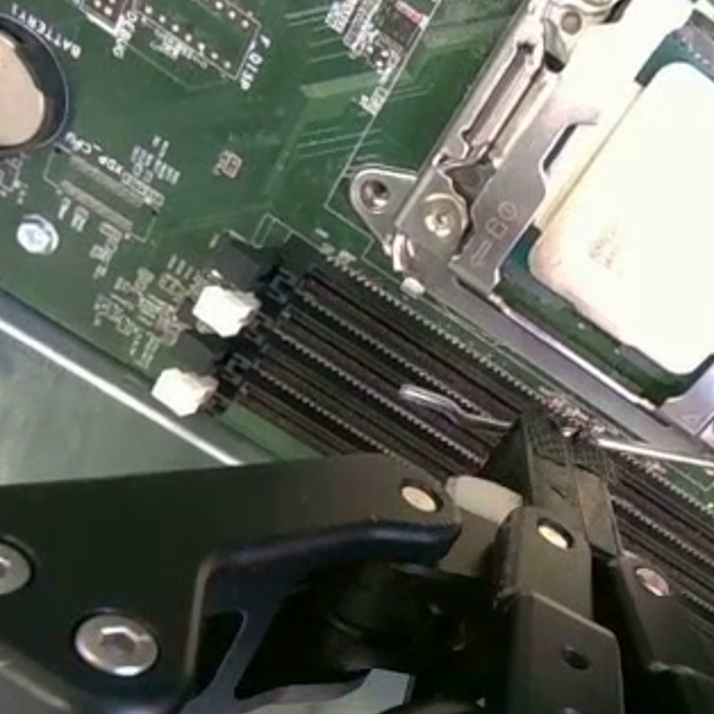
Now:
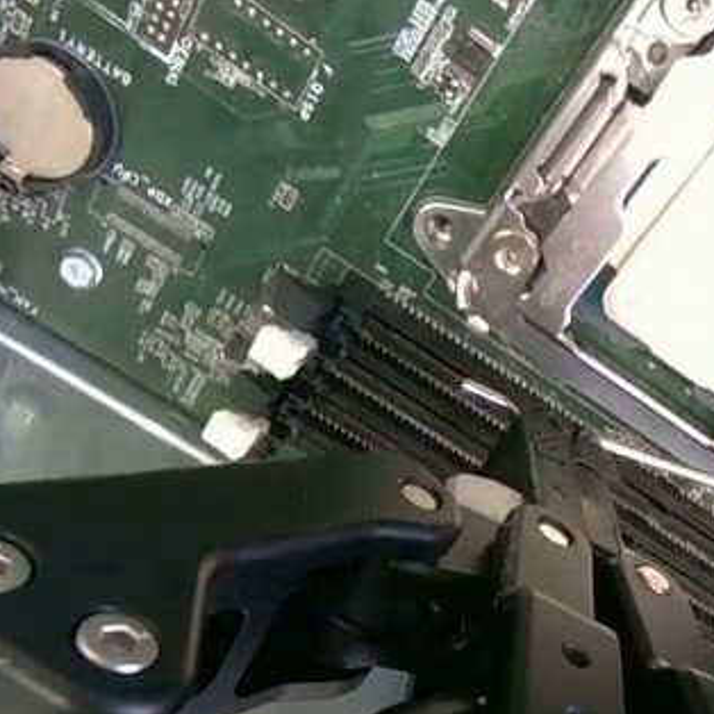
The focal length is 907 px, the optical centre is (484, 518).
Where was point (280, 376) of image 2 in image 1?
[224, 334]
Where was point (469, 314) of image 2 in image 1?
[405, 277]
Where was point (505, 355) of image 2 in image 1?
[443, 317]
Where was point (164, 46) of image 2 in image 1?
[111, 19]
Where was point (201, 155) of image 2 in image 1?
[148, 125]
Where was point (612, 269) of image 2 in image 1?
[537, 230]
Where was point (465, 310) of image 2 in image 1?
[400, 272]
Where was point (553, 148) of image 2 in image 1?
[476, 115]
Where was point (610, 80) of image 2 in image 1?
[527, 49]
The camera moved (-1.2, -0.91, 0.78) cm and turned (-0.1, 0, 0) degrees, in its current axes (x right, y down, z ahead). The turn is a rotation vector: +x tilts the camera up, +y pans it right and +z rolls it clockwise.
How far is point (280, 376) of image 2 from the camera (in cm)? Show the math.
Match in image 1: (224, 334)
Lens distortion: small
With the camera's turn undone = (224, 334) rotated by (0.1, 0, 0) degrees = (224, 332)
Disparity in x = 224 - 280 = -56 px
Pixels from centre = 224 - 484 = -260 px
Depth = (focal length * move right - pixels from centre * move ahead) / disparity = (907 * (-1.2) - (-260) * 0.78) / (-56) = (-1088.4 - (-202.8)) / (-56) = -885.6 / (-56) = 15.8 cm
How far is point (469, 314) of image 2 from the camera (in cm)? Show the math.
Match in image 1: (405, 277)
Lens distortion: small
With the camera's turn undone = (405, 277) rotated by (0.1, 0, 0) degrees = (405, 275)
Disparity in x = 405 - 469 = -64 px
Pixels from centre = 405 - 484 = -79 px
Depth = (focal length * move right - pixels from centre * move ahead) / disparity = (907 * (-1.2) - (-79) * 0.78) / (-64) = (-1088.4 - (-61.62)) / (-64) = -1026.78 / (-64) = 16.0 cm
